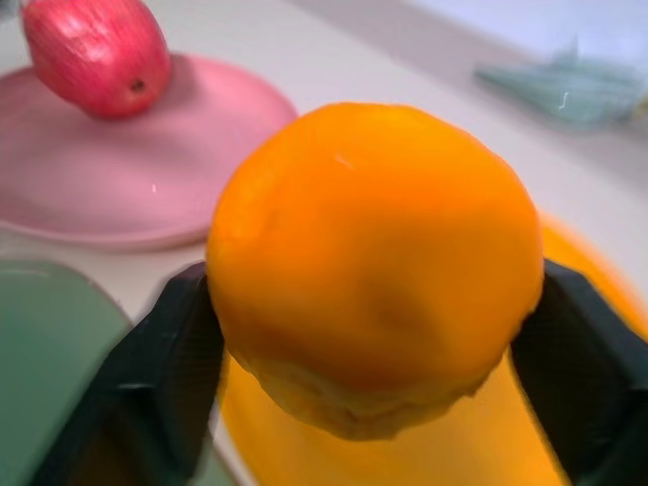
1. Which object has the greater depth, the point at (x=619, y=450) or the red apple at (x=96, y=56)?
the red apple at (x=96, y=56)
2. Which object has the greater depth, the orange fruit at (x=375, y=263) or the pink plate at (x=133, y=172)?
the pink plate
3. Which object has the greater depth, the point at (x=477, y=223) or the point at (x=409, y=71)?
the point at (x=409, y=71)
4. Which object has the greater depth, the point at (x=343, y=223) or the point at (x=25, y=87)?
the point at (x=25, y=87)
